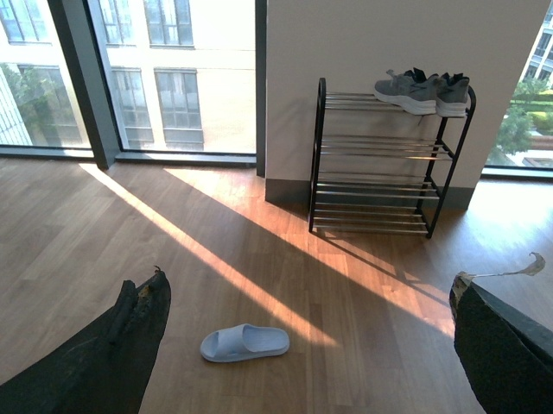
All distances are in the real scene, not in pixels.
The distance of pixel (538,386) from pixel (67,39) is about 69 in.
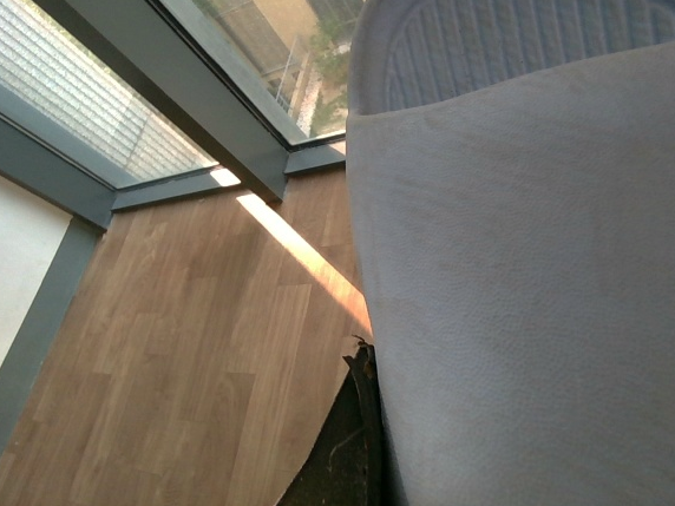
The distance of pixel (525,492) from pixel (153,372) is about 48 in.
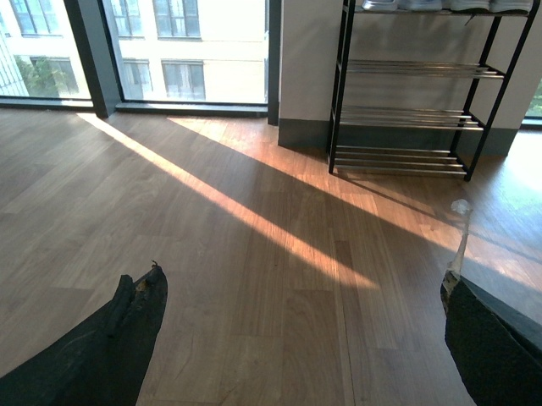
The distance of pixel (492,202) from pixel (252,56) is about 45 in.
